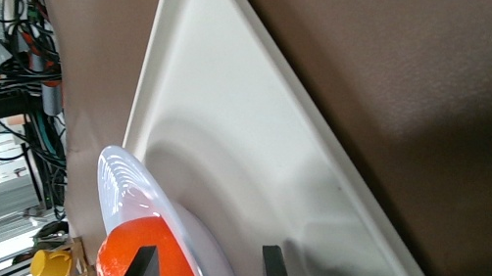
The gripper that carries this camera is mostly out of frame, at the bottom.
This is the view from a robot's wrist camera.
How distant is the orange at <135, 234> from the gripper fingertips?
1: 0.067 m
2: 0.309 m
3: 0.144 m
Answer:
1
